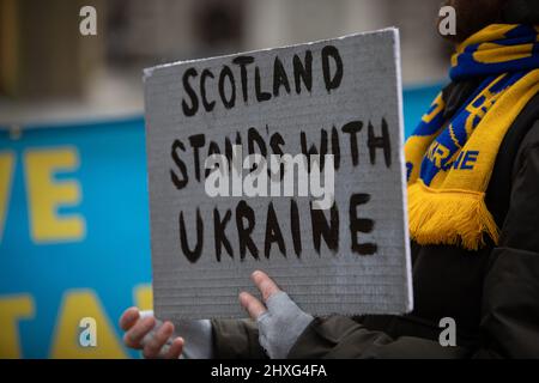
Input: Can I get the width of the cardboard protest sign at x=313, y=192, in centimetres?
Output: Just about 50.8 centimetres.
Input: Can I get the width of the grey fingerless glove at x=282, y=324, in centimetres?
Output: Just about 7.6 centimetres.
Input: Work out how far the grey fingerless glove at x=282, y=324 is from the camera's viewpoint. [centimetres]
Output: Depth: 170.1 centimetres.
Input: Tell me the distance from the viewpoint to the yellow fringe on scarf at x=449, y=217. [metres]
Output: Looks like 1.725 metres.
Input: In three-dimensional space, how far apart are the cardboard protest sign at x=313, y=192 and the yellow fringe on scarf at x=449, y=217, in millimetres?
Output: They're about 231 millimetres apart.
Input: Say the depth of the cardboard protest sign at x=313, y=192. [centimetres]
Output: Approximately 169.6 centimetres.
